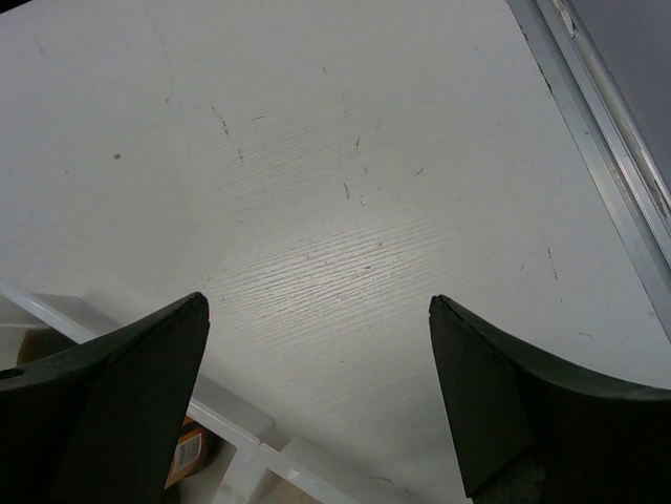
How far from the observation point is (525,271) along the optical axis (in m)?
0.318

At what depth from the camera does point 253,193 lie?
1.203 feet

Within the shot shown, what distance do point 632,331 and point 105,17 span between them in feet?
1.864

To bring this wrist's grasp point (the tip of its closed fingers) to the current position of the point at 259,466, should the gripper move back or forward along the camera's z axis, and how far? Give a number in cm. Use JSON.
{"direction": "forward", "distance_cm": 10.1}

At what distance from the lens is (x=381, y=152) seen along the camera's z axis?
0.353 metres

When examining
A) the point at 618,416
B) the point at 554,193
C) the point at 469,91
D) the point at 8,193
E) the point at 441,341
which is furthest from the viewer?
the point at 8,193

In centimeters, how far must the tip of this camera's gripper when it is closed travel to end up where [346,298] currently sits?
18.9

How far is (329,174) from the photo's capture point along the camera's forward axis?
35.8cm

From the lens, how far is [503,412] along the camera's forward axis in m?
0.085

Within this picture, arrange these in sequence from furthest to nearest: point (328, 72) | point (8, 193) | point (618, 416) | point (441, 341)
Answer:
point (8, 193) > point (328, 72) > point (441, 341) > point (618, 416)

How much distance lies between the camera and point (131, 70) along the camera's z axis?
16.15 inches

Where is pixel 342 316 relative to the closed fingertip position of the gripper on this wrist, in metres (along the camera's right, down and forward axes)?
(0.011, 0.031, 0.186)

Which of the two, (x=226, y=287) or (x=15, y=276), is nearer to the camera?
(x=226, y=287)

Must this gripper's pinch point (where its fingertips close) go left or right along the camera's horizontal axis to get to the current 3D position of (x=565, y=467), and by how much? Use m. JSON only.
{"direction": "right", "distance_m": 0.043}

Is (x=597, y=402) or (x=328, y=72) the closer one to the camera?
(x=597, y=402)

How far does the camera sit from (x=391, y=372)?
1.056 feet

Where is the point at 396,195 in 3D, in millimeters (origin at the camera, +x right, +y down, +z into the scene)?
(51, -52, 345)

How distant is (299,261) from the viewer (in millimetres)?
349

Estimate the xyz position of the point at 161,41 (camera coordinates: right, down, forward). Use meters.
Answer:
(-0.176, -0.219, 0.410)

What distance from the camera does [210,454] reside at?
1.019ft

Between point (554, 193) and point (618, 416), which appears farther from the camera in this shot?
point (554, 193)

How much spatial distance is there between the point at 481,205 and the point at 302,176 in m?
0.153

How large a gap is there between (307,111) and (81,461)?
0.342 metres

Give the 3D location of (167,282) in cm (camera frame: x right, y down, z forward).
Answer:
(-15.1, 2.2, 36.5)

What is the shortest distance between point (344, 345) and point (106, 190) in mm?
272

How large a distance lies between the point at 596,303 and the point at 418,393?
0.149m

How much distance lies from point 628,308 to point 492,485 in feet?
0.916
